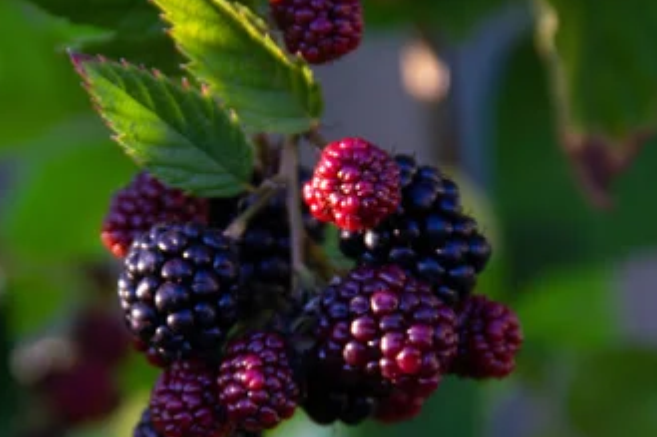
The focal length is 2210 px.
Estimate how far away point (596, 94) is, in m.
0.494
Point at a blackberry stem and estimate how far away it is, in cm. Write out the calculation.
Position in the image: (294, 208)
Endpoints: (288, 136), (298, 286)
Span in the image = √((298 − 288)² + (286 − 136)²) = 150 px
True span ≈ 2.4 cm
Distance from the camera = focal length × true span ÷ span in the image = 2210 × 2.4 ÷ 150 = 35.4 cm
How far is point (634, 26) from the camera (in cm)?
49.3
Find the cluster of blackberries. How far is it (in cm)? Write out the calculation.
Position in the image: (290, 326)
Endpoints: (138, 346), (486, 258)
Span in the image = √((486 − 138)² + (346 − 258)²) = 359 px
True span ≈ 5.6 cm
Distance from the camera = focal length × true span ÷ span in the image = 2210 × 5.6 ÷ 359 = 34.5 cm
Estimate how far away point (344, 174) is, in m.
0.332
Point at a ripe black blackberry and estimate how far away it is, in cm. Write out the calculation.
Position in the image: (426, 236)
Endpoints: (398, 210), (476, 280)
Span in the image = √((476 − 398)² + (280 − 210)²) = 105 px
True span ≈ 1.6 cm
Distance from the camera = focal length × true span ÷ span in the image = 2210 × 1.6 ÷ 105 = 33.7 cm
